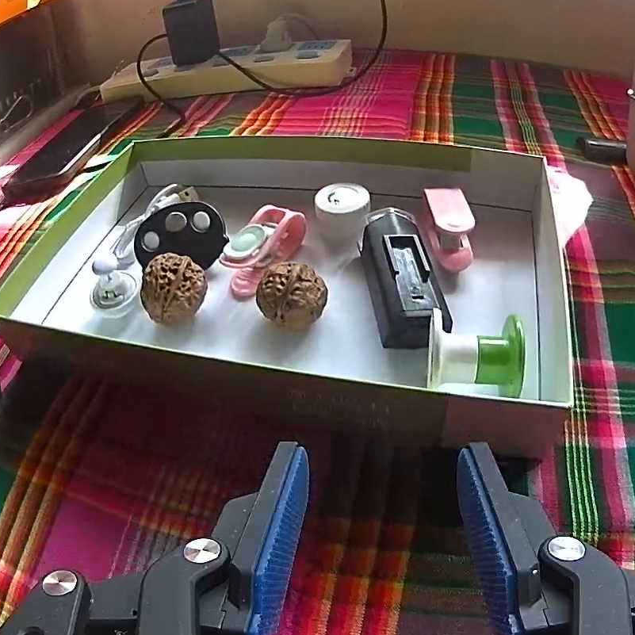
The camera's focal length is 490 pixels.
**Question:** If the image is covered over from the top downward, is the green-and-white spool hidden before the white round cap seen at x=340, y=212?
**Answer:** No

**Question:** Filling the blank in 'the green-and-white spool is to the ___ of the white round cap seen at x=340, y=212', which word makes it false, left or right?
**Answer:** Left

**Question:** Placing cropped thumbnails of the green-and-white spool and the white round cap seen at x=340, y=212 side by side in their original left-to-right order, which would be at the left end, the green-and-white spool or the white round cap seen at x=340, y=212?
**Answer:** The white round cap

